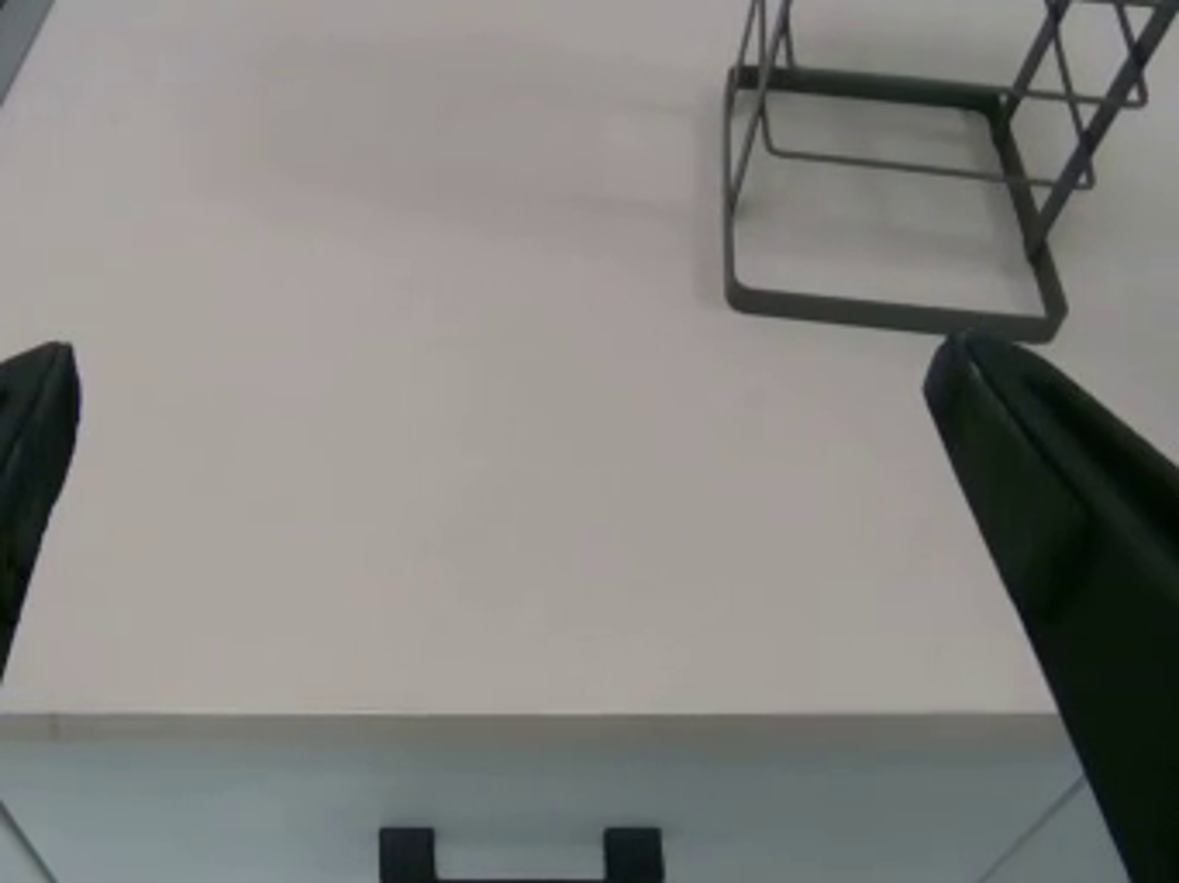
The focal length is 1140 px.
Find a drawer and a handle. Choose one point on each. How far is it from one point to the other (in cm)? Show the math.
Drawer: pixel (835, 822), depth ~ 40.3 cm
Handle: pixel (629, 881), depth ~ 41.4 cm
Offset across the image ~ 7.6 cm
Depth offset = 41.4 - 40.3 = 1.1 cm
Distance = sqrt(offset across the image**2 + depth offset**2) = sqrt(7.6**2 + 1.1**2) = 7.7 cm
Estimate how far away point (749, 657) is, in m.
0.323
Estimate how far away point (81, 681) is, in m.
0.318
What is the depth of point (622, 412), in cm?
38.4
